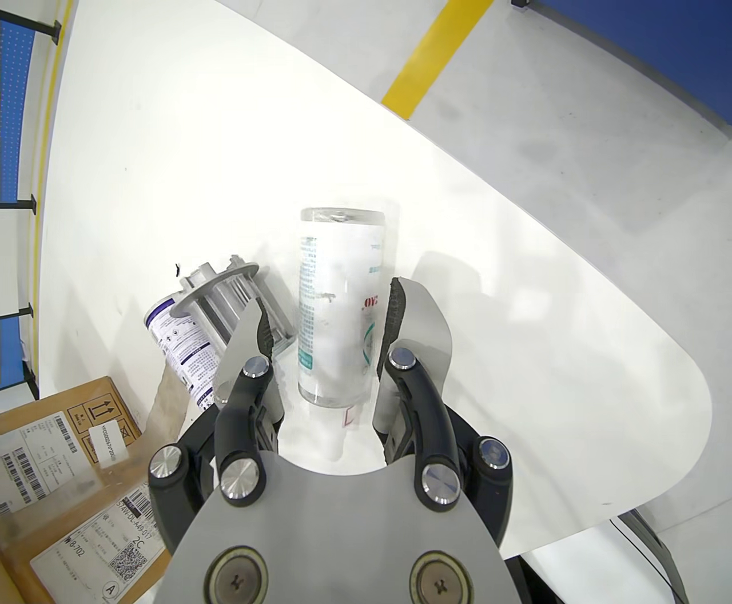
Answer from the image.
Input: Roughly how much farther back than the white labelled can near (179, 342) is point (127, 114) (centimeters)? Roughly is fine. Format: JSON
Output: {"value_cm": 5}
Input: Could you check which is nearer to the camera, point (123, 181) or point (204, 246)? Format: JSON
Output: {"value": "point (204, 246)"}
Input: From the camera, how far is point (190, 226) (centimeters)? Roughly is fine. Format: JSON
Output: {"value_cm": 21}
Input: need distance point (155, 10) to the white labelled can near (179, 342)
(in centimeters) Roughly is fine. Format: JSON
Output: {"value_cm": 24}
